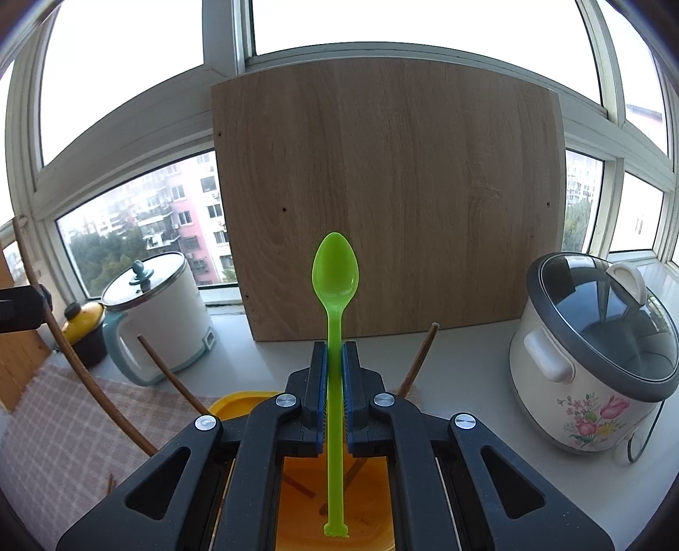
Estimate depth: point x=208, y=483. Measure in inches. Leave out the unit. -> 1.8
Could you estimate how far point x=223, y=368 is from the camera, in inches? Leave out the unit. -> 14.5
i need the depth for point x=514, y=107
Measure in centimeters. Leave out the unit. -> 25.0
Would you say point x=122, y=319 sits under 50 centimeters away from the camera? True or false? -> True.
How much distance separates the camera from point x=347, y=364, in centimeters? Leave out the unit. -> 10.2
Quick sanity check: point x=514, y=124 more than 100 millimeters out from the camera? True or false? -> True.
